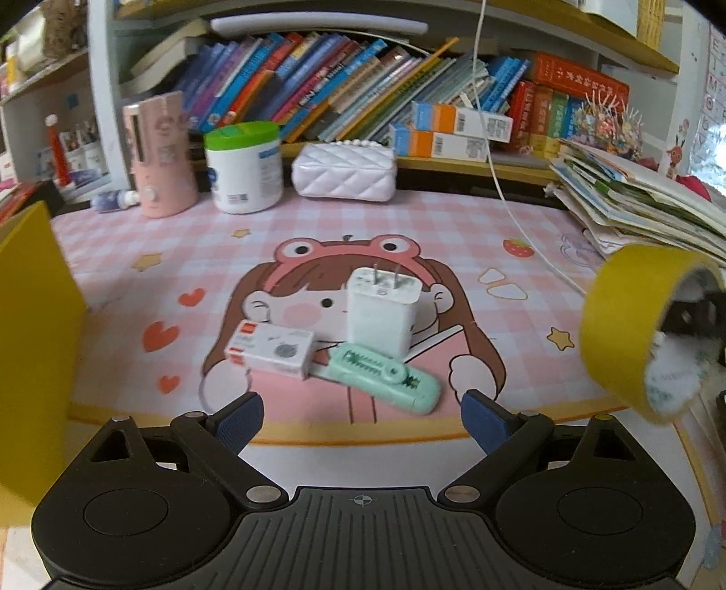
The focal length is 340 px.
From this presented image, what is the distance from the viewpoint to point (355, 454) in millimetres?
174

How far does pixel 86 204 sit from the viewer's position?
453 millimetres

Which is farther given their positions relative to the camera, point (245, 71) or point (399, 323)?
point (245, 71)

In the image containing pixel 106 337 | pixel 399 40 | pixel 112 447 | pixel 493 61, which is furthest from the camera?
pixel 493 61

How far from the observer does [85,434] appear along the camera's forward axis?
15.8cm

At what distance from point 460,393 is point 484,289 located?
0.117m

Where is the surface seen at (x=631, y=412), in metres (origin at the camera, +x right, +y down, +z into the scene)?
(0.201, 0.075, 0.188)

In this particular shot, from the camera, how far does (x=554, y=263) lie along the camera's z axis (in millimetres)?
330

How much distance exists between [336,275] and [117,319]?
20.4 centimetres

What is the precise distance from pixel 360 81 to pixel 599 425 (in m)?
0.520

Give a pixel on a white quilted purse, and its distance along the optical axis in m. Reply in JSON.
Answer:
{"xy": [345, 169], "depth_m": 0.365}

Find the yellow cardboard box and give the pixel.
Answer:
[32,345]

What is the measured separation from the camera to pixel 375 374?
7.74 inches

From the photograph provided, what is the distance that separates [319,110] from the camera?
45.4 centimetres

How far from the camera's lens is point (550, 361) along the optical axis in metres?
0.226

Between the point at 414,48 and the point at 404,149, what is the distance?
0.162m

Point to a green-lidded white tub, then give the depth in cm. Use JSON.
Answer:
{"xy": [243, 166], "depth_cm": 33.6}

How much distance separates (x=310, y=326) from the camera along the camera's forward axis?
0.245 metres

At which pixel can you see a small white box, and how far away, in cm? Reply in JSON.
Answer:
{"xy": [270, 348], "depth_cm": 20.8}

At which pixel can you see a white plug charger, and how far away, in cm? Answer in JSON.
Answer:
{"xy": [381, 313], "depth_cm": 20.4}

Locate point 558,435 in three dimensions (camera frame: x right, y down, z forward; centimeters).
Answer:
(5.6, 3.6, 8.2)

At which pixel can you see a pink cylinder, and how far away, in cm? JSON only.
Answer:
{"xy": [159, 159], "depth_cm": 33.0}
